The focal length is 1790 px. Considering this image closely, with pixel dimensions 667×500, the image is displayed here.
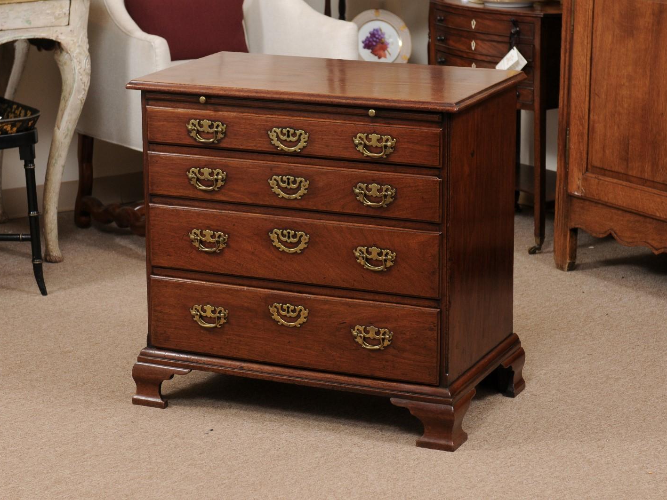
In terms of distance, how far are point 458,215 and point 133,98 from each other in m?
2.39

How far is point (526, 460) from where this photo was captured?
11.3 ft

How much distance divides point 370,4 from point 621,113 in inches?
108

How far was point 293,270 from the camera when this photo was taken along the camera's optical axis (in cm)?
358

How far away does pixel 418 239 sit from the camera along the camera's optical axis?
11.2 feet

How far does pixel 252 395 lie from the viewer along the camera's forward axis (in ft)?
13.1

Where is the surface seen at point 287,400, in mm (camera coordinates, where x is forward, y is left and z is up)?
(3927, 101, -331)

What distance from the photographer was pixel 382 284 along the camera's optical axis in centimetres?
349

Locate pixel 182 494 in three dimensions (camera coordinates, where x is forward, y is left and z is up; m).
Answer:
(3.23, 0.27, -0.44)

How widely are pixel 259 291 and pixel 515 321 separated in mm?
1230

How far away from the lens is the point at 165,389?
4.04 m

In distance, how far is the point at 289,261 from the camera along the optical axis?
3.58m

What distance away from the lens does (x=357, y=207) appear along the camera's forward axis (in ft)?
11.3

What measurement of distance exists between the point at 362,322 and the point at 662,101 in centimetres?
164

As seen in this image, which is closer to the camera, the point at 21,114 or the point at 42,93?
the point at 21,114

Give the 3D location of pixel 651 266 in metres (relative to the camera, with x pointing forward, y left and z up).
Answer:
(5.49, -0.97, -0.05)

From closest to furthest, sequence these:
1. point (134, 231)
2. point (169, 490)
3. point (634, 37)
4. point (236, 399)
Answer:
point (169, 490), point (236, 399), point (634, 37), point (134, 231)

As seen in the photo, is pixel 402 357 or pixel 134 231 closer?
pixel 402 357

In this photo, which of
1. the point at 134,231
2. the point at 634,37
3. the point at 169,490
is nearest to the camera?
the point at 169,490

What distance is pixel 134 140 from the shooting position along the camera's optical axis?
5652mm

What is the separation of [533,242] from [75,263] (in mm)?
1507

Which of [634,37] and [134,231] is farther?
[134,231]

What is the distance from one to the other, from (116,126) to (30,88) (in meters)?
0.76
